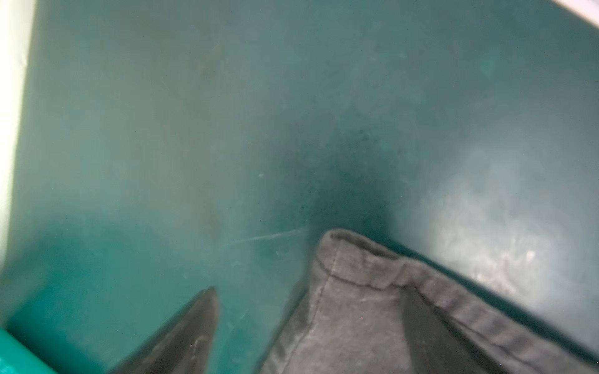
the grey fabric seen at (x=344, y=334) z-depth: 10.9 cm
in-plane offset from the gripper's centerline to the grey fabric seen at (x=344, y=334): Right by 2.2 cm, down by 2.6 cm
